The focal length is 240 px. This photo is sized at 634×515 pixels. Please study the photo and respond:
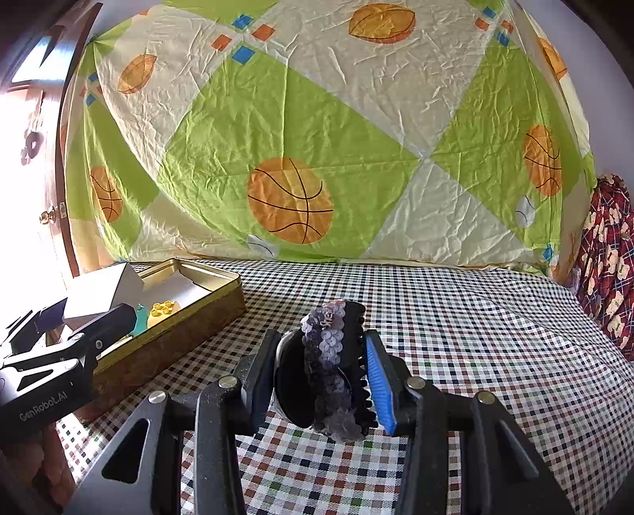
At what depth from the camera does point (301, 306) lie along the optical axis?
0.340 meters

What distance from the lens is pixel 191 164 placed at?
0.393 meters

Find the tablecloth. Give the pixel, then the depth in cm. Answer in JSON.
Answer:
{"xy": [476, 337], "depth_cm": 25.0}

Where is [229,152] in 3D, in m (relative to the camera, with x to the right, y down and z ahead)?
(-0.165, -0.219, 0.382)

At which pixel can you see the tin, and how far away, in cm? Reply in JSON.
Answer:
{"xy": [178, 337], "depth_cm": 22.6}

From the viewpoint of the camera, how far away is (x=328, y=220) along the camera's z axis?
0.418m

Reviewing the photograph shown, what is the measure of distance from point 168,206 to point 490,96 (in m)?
0.715

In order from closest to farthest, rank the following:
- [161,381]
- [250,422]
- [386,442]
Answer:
[250,422]
[386,442]
[161,381]

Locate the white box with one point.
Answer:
[103,291]

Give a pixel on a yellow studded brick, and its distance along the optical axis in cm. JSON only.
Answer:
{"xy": [165, 308], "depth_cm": 23.9}

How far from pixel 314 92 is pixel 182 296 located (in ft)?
1.334

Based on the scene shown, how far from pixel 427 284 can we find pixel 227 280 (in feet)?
1.052

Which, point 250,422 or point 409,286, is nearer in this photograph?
point 250,422

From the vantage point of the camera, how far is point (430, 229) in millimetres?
407

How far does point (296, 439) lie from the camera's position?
153mm

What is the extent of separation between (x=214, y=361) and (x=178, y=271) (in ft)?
0.810

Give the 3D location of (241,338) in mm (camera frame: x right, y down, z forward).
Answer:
(-93, 78, 271)

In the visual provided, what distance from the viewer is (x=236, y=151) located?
38.2 cm

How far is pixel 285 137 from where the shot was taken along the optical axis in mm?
367

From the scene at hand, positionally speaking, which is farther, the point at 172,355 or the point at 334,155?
the point at 334,155

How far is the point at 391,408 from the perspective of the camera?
0.219 feet
